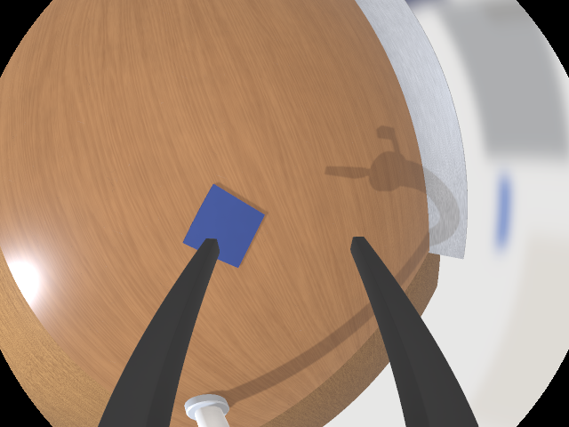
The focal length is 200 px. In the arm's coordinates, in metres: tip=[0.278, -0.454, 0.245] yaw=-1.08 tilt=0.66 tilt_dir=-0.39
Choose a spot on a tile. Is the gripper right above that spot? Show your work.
Tile: pixel (225, 225)
Spot straight below the gripper: (223, 219)
Error right in the image ≈ 0.002 m
Error up in the image ≈ -0.008 m
Image right, in the arm's axes = (cos(yaw), sin(yaw)) = (cos(-1.08), sin(-1.08)) = (0.471, -0.882)
Image up, in the arm's axes = (-sin(yaw), cos(yaw)) = (0.882, 0.471)
Move = error right × image right + error up × image up = 0.002 × (0.471, -0.882) + (-0.008) × (0.882, 0.471) = (-0.006, -0.006) m
Goal = tip + move = (0.278, -0.454) + (-0.006, -0.006) = (0.272, -0.460) m
Distance to move = √((-0.006)² + (-0.006)²) = 0.008 m
Lined up (within 0.02 m)? 0.008 < 0.02, so yes
